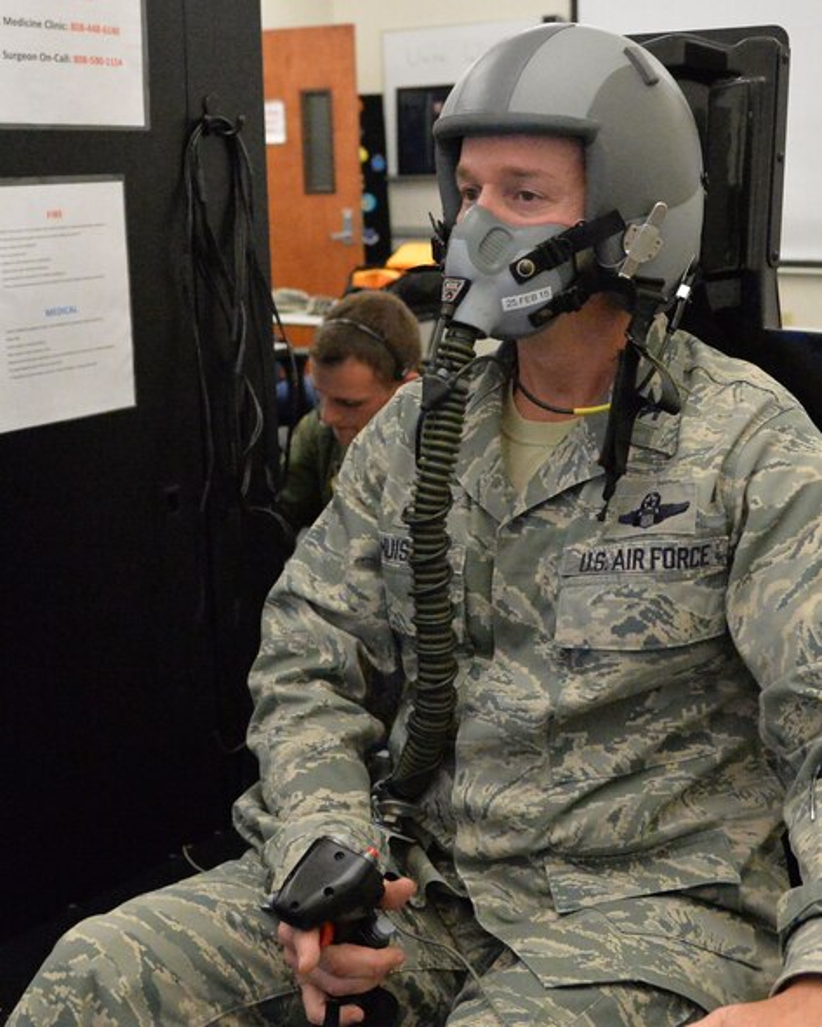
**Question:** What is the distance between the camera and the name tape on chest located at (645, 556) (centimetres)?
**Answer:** 198.2cm.

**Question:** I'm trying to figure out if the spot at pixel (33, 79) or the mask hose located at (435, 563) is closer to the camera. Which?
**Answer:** The mask hose located at (435, 563).

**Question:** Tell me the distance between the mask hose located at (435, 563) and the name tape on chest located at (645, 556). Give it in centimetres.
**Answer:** 20.8cm.

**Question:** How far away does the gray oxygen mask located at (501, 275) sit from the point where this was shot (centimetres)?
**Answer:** 197.3cm.

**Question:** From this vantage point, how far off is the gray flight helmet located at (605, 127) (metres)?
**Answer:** 1.941m.

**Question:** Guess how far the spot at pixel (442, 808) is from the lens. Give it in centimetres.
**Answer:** 208.7cm.

